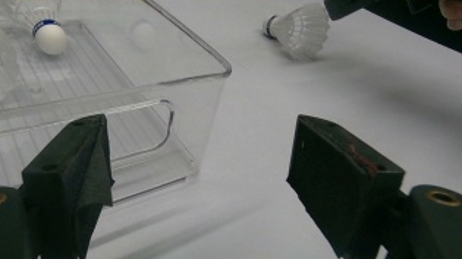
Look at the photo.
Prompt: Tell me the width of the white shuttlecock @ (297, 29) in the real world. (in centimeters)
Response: A grasp on the white shuttlecock @ (297, 29) requires a jaw opening of about 6.0 cm.

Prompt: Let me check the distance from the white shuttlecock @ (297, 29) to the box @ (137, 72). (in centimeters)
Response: The box @ (137, 72) lies at a distance from the white shuttlecock @ (297, 29) of about 20.5 cm.

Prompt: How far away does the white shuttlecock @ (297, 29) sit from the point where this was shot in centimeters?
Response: Looking through the camera, the white shuttlecock @ (297, 29) is about 36.9 cm away.

